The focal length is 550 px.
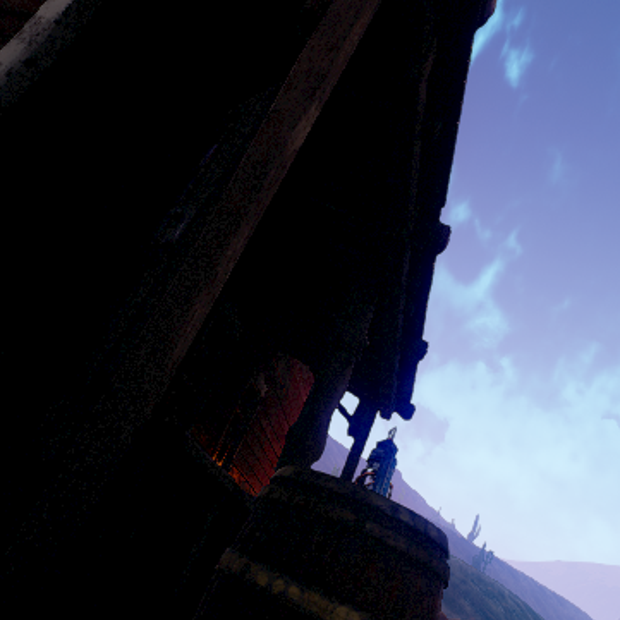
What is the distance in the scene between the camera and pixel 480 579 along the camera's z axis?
61.2 meters

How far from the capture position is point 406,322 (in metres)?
6.21

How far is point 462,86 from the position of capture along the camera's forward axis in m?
3.51

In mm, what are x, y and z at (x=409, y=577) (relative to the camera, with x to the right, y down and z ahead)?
(273, 750, 1529)

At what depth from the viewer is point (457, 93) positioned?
3570mm

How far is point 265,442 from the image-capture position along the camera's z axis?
32.2 ft

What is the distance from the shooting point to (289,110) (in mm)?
2326

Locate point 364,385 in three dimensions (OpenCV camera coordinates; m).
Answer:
(0.78, 1.14, 8.15)

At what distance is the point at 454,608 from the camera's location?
55.3 metres

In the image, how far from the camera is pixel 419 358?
6256 millimetres

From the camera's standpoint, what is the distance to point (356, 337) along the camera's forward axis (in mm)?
5250
